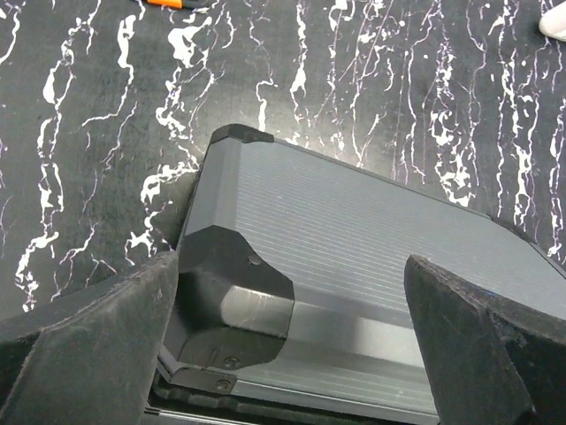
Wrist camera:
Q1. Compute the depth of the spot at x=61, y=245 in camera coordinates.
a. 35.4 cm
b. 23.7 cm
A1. a.

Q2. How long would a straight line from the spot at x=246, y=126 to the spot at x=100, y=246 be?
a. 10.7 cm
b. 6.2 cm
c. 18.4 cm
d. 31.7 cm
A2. c.

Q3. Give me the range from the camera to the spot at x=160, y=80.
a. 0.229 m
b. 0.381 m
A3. b.

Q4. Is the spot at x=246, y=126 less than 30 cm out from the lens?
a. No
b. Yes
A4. a.

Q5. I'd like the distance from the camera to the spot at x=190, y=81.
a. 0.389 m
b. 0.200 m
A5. a.

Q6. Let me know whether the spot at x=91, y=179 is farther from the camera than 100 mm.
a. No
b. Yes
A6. b.

